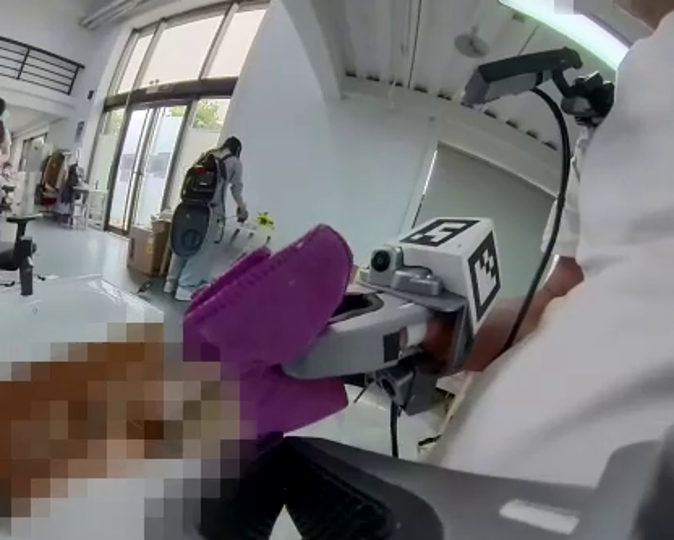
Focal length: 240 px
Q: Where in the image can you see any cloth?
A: 274,312
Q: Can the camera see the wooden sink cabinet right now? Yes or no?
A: no
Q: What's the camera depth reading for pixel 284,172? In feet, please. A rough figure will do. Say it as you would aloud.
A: nine feet
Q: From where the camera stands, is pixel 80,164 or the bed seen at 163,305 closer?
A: not visible
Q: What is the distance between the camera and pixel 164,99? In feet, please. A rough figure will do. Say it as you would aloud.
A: ten feet
